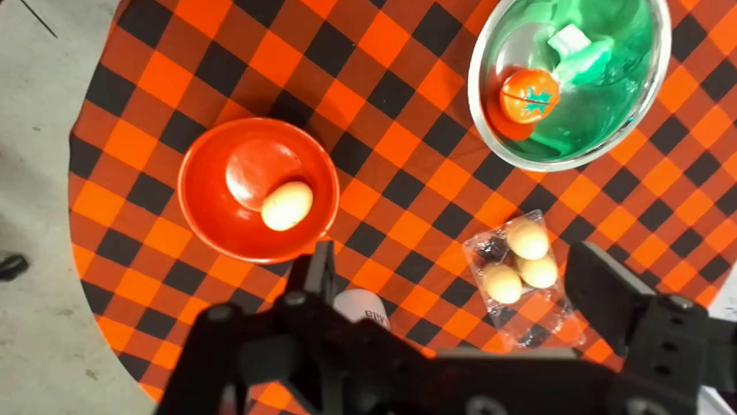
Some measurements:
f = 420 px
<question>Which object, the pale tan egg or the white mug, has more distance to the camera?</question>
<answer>white mug</answer>
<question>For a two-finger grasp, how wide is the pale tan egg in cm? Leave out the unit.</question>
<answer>4.4</answer>
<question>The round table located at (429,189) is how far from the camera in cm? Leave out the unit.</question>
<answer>52.1</answer>
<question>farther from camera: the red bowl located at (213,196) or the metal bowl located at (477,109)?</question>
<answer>red bowl</answer>
